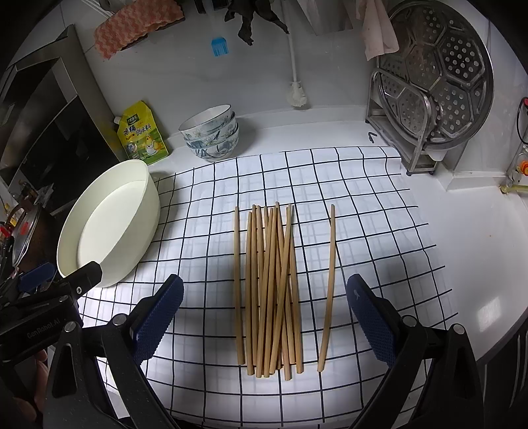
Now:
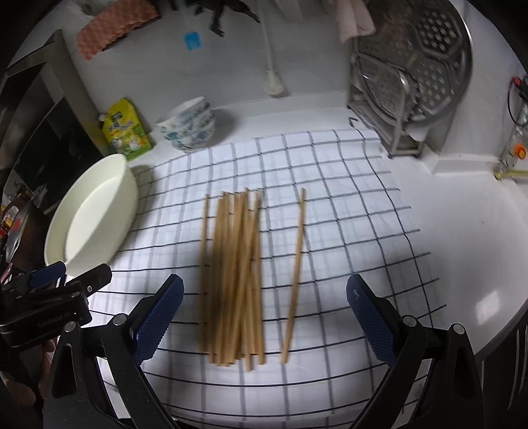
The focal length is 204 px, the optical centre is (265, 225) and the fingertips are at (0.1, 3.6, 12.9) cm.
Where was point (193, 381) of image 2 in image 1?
[231, 393]
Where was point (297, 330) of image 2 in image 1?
[332, 340]
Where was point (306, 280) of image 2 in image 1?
[339, 293]
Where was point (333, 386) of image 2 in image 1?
[364, 389]
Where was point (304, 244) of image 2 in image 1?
[336, 259]
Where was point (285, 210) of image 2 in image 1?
[316, 226]
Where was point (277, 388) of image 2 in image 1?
[314, 394]
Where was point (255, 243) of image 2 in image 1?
[290, 257]
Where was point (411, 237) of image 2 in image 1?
[429, 252]
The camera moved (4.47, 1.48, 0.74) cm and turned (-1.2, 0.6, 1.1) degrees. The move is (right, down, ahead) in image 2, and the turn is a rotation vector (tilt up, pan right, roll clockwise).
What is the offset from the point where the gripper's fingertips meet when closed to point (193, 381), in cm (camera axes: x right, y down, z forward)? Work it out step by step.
Match in image 1: (231, 393)
Lens distortion: too large to triangulate
Depth by eye ≈ 17.6 cm
Right of the camera ≈ -8.5 cm
Down from the camera ≈ 18.4 cm
Offset = (right, down, depth) − fingertips = (-8.5, 18.4, 17.6) − (0.1, 3.6, 12.9) = (-8.6, 14.8, 4.7) cm
Between the fingers? no
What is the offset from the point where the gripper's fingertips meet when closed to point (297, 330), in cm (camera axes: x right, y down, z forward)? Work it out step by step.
Match in image 1: (332, 340)
Lens distortion: too large to triangulate
Depth by eye ≈ 20.0 cm
Right of the camera ≈ 3.5 cm
Down from the camera ≈ 11.6 cm
Offset = (right, down, depth) − fingertips = (3.5, 11.6, 20.0) − (0.1, 3.6, 12.9) = (3.4, 8.0, 7.1) cm
Between the fingers? no
